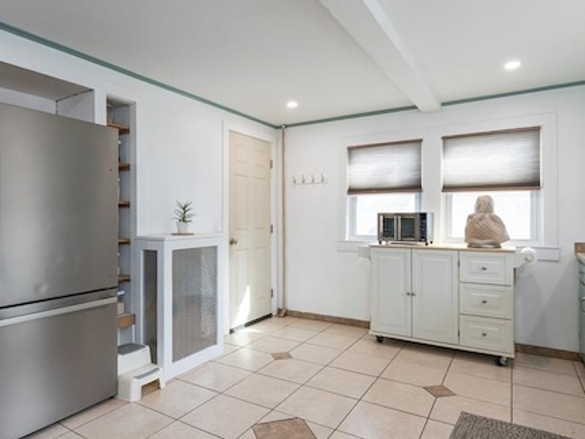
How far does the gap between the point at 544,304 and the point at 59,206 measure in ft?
12.7

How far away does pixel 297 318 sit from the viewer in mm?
4775

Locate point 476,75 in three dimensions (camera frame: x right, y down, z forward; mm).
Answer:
(1437, -1133, 3314)

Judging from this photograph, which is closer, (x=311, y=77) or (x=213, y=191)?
(x=311, y=77)

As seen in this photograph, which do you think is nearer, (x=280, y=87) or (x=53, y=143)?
(x=53, y=143)

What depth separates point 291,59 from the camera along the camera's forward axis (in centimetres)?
290

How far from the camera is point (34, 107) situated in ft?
9.35

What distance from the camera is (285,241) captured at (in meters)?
4.85

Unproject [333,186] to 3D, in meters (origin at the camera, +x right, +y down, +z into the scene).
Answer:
(0.44, -0.37, 4.58)

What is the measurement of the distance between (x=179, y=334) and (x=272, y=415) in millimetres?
982

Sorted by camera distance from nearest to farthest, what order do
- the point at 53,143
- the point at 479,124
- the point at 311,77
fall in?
the point at 53,143
the point at 311,77
the point at 479,124

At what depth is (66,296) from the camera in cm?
224

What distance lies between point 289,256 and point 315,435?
2702 mm

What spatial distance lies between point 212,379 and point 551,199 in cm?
320

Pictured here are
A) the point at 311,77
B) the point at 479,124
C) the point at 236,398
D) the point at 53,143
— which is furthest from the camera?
the point at 479,124

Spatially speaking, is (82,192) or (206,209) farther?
(206,209)

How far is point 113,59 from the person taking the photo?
2.77 m

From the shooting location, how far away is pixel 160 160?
10.8ft

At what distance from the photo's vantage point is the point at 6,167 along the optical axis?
1973mm

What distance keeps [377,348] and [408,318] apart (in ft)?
1.31

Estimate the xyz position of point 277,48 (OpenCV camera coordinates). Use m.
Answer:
(-0.11, -1.15, 2.71)

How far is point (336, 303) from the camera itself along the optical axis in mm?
4565

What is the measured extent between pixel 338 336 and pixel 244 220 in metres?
1.56
